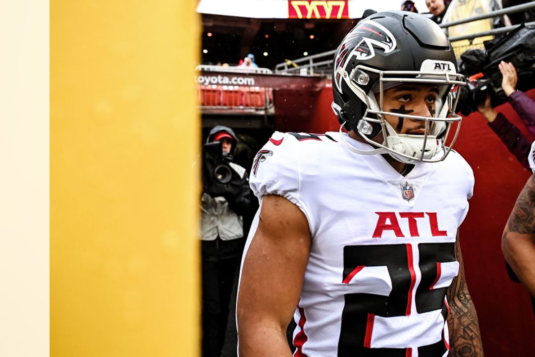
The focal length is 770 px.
Do you know how wide the black football helmet is (feet)?
Answer:
Around 0.9 feet.
